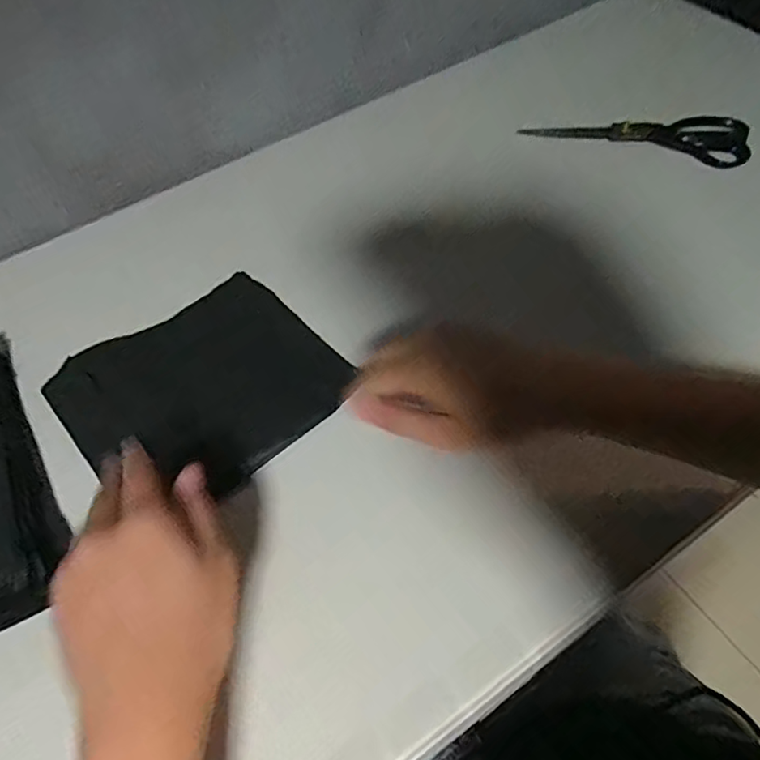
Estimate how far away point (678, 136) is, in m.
0.649
